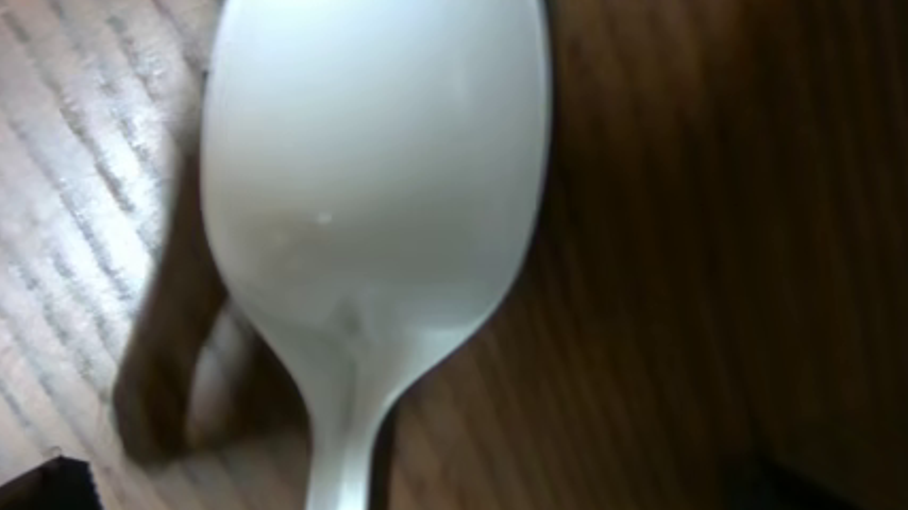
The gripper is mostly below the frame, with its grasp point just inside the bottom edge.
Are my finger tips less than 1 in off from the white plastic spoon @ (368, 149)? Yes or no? No
